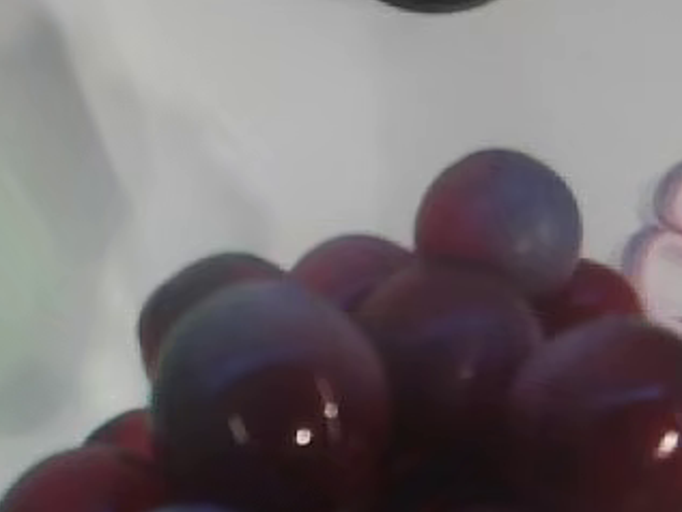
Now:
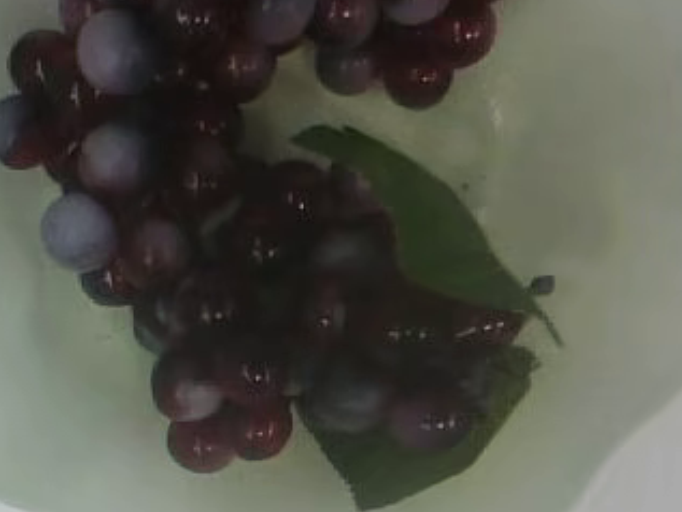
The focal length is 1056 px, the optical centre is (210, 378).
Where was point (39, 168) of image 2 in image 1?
out of view
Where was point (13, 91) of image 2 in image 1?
out of view
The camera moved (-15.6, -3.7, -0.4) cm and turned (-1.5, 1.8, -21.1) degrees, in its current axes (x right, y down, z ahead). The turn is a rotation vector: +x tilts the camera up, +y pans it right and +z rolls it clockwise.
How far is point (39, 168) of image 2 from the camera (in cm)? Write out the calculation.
Match in image 1: out of view, so can't triangulate
Estimated depth: about 27.9 cm
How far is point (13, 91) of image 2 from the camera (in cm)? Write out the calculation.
Match in image 1: out of view, so can't triangulate
Estimated depth: about 27.2 cm
